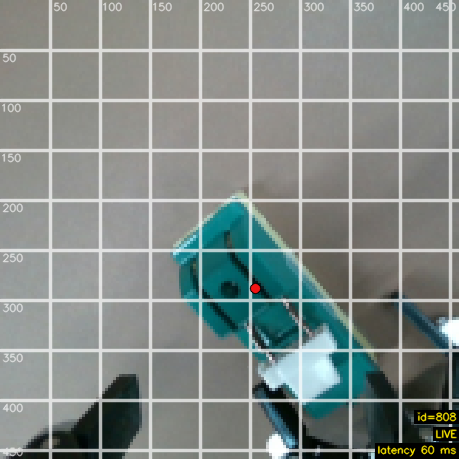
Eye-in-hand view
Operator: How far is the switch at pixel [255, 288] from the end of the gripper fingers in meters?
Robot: 0.039 m
